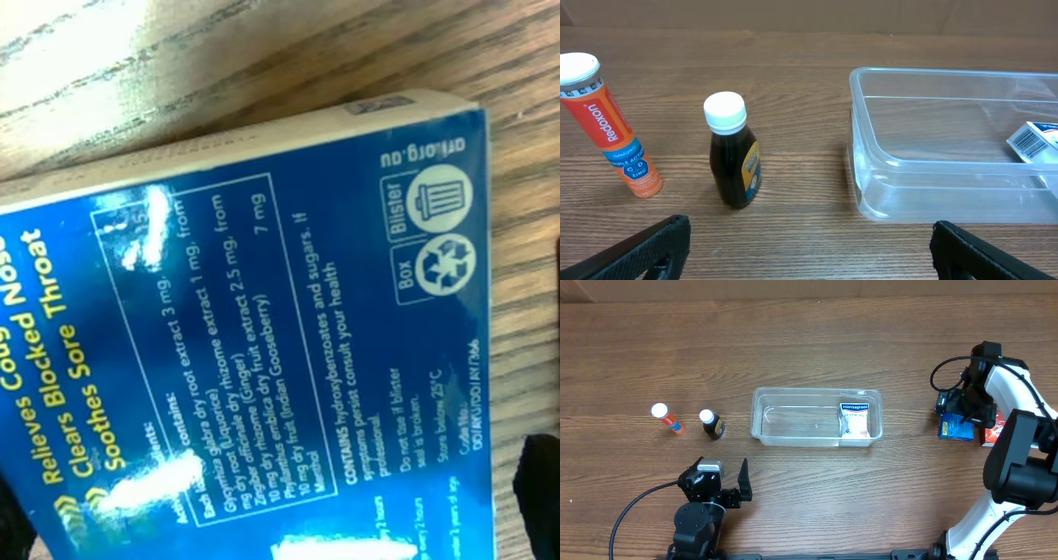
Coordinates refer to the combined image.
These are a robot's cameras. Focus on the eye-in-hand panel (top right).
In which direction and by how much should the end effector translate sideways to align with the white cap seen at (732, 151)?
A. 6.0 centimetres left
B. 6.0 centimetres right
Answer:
A
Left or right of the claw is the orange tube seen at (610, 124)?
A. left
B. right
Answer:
A
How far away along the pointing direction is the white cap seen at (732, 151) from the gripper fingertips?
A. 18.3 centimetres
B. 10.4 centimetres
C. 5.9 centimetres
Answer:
B
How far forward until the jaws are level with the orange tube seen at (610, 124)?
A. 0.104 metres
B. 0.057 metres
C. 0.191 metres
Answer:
A
